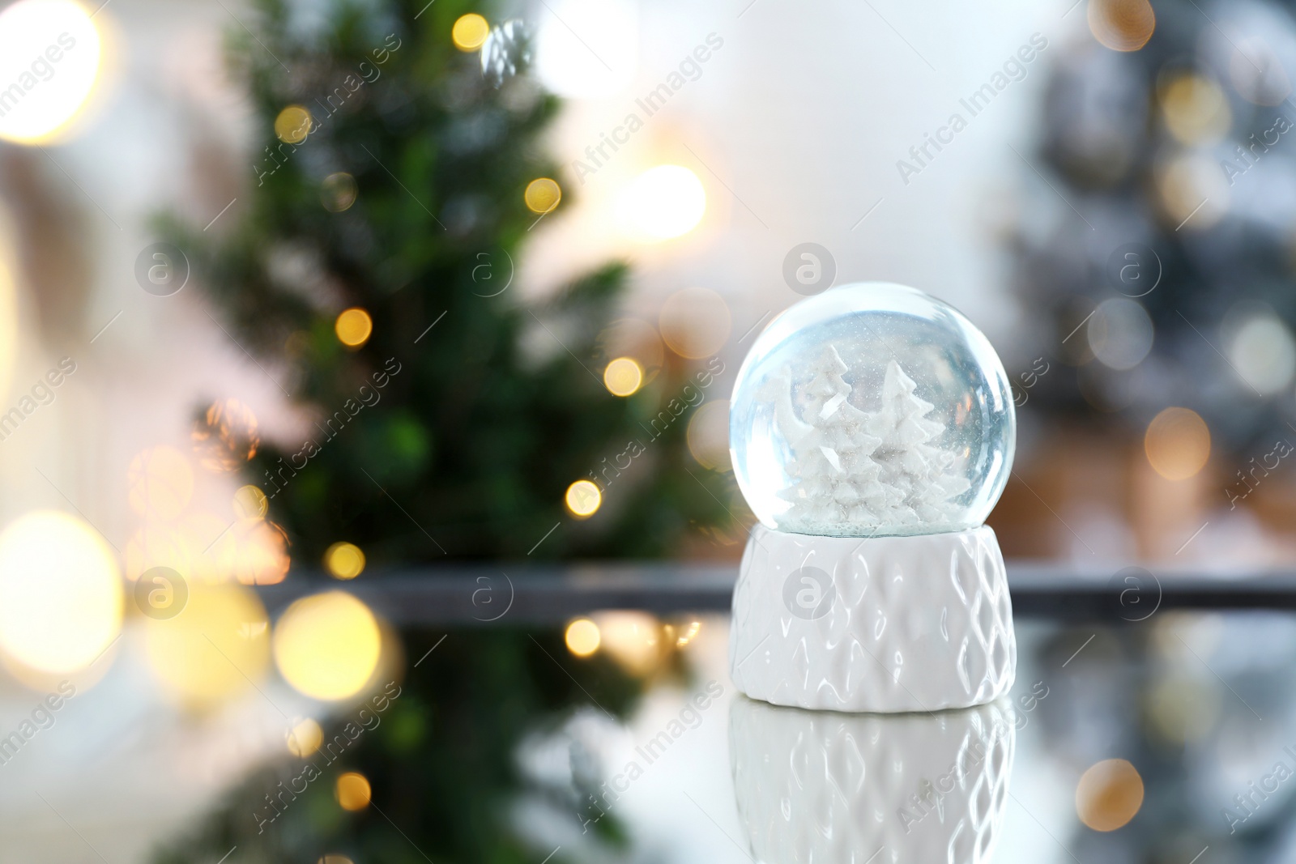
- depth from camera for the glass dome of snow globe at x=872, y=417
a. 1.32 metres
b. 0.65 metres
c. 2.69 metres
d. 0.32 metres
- d.
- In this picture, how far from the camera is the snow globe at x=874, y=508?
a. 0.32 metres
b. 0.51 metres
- a.
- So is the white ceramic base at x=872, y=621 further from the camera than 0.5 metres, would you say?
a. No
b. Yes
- a.
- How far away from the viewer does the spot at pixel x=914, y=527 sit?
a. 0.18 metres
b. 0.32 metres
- b.
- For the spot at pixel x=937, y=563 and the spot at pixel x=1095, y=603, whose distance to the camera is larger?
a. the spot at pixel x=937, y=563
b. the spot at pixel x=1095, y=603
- b.
